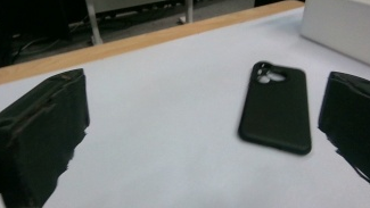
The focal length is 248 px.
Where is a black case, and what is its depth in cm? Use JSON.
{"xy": [274, 108], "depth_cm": 30.6}
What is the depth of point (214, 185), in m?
0.234
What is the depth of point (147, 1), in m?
1.868
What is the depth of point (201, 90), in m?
0.356
